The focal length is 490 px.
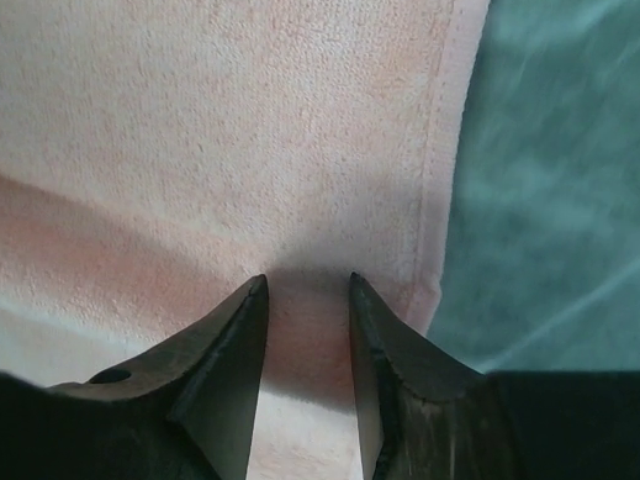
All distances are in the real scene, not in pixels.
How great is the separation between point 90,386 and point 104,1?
4.07 inches

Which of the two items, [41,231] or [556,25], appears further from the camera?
[41,231]

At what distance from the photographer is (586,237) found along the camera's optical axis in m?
0.130

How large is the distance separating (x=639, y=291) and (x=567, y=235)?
0.027 meters

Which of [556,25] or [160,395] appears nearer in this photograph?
[160,395]

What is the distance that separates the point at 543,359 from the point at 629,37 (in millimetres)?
93

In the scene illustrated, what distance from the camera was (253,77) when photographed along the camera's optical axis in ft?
0.413

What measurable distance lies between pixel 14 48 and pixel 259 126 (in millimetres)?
74

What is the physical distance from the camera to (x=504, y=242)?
135mm

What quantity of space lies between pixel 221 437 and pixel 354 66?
8.9 cm

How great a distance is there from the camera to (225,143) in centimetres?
13.5

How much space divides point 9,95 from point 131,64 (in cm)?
4.3

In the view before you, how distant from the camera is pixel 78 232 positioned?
0.503 ft

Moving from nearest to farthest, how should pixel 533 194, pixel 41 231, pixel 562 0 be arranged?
1. pixel 562 0
2. pixel 533 194
3. pixel 41 231

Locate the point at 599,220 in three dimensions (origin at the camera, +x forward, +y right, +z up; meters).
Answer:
(0.127, 0.074, 0.005)

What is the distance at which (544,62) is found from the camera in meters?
0.114

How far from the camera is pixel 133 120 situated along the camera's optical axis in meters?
0.137

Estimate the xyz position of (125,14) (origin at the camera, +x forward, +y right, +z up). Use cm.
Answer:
(12.5, -5.1, 5.9)

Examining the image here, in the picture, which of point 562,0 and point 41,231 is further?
point 41,231

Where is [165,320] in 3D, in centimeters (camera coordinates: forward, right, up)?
(15.5, -4.9, -2.5)

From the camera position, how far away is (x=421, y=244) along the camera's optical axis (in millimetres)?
136

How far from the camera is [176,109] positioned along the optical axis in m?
0.133

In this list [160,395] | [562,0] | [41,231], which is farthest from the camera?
[41,231]
